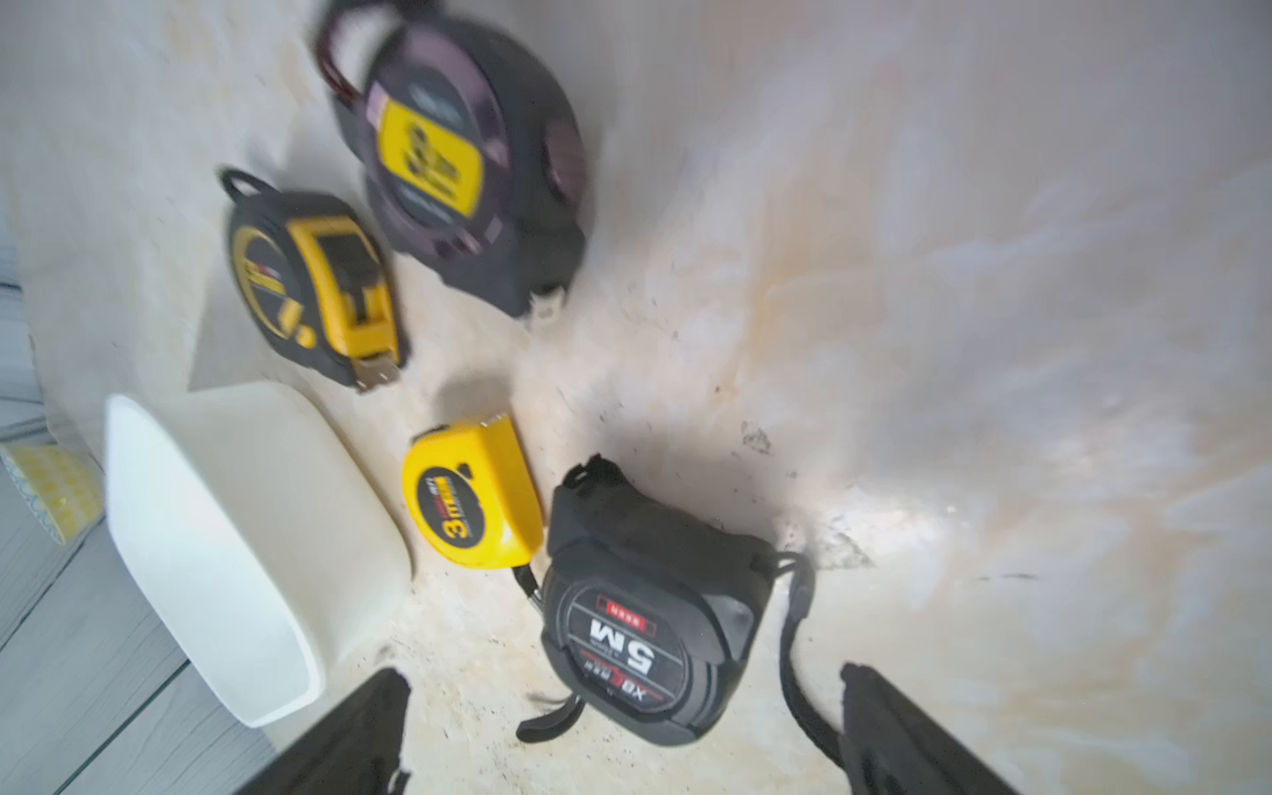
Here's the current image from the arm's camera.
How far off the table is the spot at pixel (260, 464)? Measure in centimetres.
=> 4.3cm
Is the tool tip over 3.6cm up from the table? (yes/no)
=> yes
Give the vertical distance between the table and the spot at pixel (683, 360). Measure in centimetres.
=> 0.0cm
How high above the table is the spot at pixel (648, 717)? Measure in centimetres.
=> 4.2cm
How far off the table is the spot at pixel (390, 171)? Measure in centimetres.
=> 3.4cm
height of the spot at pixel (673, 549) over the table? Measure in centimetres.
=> 2.6cm
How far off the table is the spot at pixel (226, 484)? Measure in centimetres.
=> 5.8cm
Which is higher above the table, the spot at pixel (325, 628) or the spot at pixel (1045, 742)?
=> the spot at pixel (325, 628)
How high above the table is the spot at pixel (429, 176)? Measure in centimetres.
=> 3.3cm
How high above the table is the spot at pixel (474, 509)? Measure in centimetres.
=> 2.1cm
